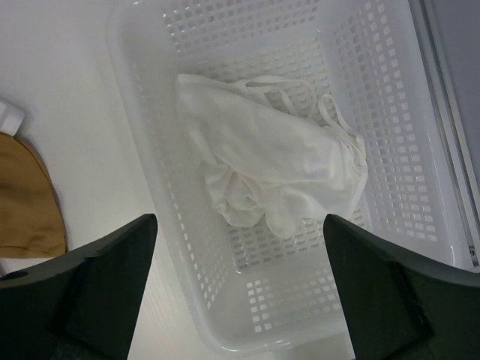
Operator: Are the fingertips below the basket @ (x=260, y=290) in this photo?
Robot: No
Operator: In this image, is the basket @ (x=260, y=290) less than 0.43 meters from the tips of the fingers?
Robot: Yes
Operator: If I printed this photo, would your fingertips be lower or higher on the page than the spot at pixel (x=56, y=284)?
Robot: Higher
